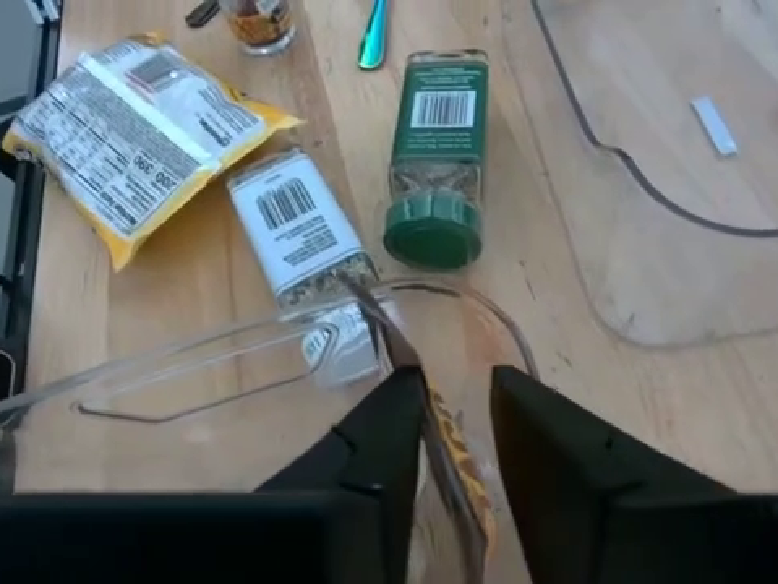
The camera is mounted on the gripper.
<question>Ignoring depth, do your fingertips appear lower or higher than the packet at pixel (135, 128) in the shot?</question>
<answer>Lower.</answer>
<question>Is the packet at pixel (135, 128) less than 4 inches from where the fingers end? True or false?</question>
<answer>False.</answer>
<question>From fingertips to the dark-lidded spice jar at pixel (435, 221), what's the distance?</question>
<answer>About 12.2 centimetres.</answer>
